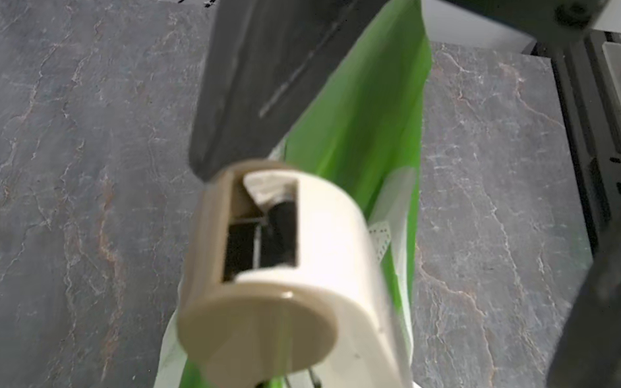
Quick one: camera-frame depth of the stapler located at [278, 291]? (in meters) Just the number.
0.063
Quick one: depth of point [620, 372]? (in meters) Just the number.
0.061
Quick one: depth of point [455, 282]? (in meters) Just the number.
0.367
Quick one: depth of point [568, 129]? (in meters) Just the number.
0.496
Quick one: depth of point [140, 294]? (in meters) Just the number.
0.336
